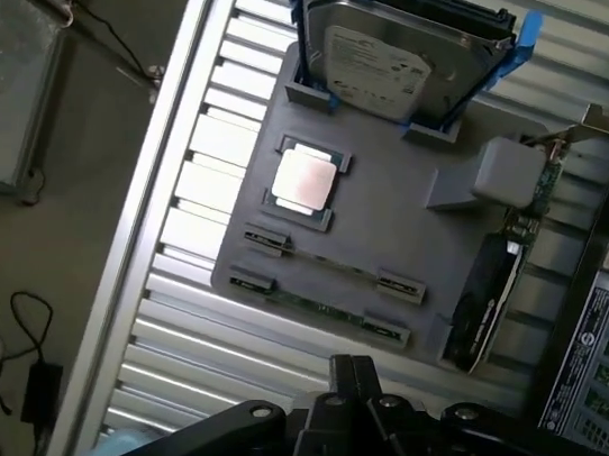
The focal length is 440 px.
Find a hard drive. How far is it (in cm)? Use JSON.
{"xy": [405, 53], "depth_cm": 22.8}
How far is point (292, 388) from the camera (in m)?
0.366
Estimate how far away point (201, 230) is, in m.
0.361
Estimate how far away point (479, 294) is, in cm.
29.1
